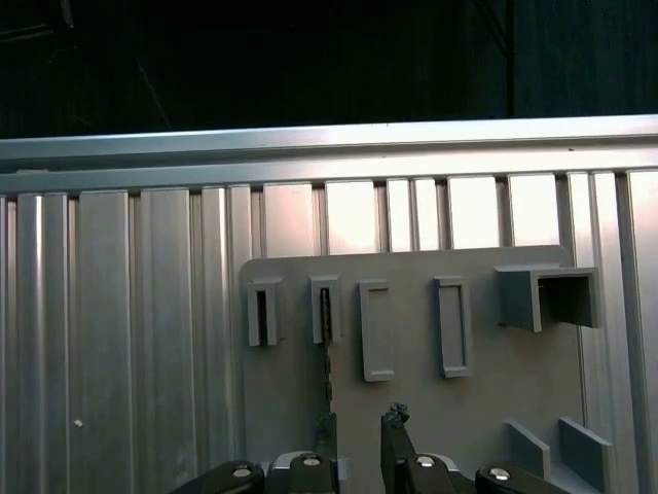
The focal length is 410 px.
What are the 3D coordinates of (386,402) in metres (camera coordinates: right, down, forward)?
(0.036, 0.092, 0.250)

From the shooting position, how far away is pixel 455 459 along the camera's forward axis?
24.9 cm

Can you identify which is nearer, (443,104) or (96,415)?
(96,415)

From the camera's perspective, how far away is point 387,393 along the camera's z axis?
0.250 meters

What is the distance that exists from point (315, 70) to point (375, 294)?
3.162 ft

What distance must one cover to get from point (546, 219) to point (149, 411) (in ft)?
0.924

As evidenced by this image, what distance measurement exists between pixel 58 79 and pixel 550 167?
123.9 centimetres

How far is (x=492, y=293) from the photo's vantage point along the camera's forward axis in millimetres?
254

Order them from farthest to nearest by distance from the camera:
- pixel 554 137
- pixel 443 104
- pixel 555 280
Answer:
pixel 443 104, pixel 554 137, pixel 555 280

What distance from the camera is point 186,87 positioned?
1060 mm

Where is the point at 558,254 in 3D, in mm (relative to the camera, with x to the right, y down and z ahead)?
(147, 1, 258)

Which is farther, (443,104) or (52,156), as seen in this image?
(443,104)

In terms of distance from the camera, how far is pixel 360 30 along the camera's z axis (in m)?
1.076

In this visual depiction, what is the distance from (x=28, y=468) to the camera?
0.253 meters

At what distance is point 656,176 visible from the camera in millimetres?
266

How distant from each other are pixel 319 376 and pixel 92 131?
1085 millimetres

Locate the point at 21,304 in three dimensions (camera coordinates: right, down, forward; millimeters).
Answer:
(-194, 33, 256)

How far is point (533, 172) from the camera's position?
0.266m

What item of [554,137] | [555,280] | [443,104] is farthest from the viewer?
[443,104]

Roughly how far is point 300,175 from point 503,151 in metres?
0.133

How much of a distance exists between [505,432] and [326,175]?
0.196 metres

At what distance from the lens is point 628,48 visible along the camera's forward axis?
1.082 metres
